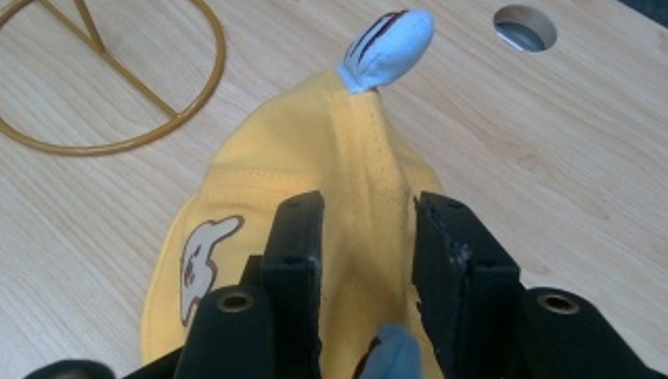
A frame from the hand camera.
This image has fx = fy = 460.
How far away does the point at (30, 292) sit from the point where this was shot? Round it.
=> Maybe 23 centimeters.
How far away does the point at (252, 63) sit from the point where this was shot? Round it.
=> Maybe 32 centimeters.
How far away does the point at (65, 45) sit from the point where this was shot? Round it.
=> Maybe 31 centimeters.
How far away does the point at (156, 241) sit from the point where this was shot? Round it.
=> Maybe 25 centimeters.
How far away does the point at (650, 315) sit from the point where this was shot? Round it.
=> Maybe 26 centimeters.
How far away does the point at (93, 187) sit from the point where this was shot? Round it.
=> Maybe 26 centimeters.
